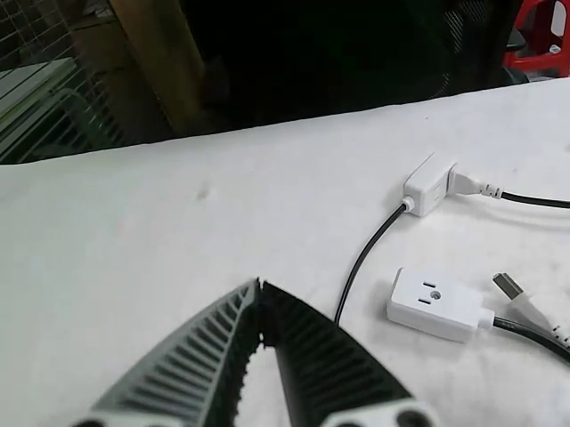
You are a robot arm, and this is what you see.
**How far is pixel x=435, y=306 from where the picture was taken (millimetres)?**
226 millimetres.

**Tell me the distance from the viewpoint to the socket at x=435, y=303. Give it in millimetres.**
227 millimetres.

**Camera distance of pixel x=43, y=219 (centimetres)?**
40.5 centimetres.

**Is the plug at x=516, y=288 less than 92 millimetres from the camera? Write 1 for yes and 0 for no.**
0

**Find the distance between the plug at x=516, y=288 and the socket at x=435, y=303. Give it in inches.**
1.8 inches.

